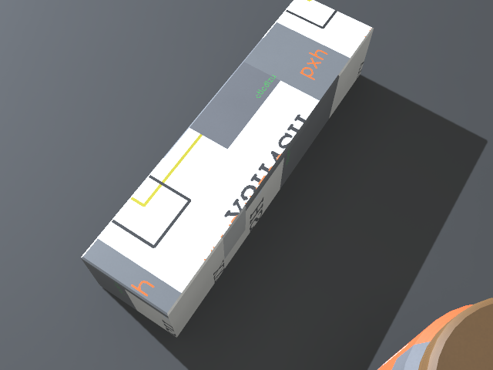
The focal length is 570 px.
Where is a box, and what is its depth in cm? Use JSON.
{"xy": [229, 166], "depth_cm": 26.9}
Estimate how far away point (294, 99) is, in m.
0.288
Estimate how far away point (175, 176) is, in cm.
26.6
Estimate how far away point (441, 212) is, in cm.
30.4
